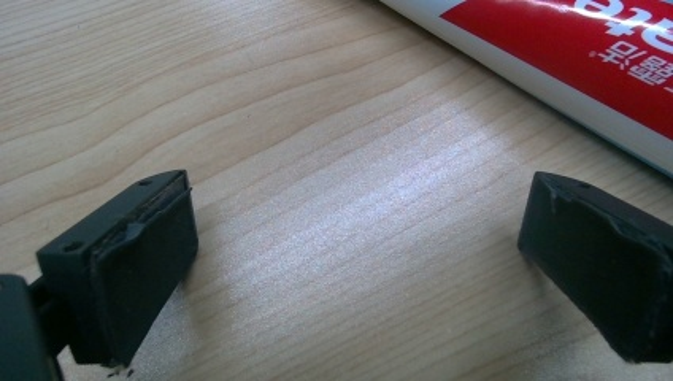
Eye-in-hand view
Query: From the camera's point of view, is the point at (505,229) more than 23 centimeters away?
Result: No
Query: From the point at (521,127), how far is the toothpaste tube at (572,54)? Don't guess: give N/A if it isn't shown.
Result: 2.6 centimeters
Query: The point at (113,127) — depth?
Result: 11.4 centimeters
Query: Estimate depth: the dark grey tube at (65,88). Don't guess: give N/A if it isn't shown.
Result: N/A
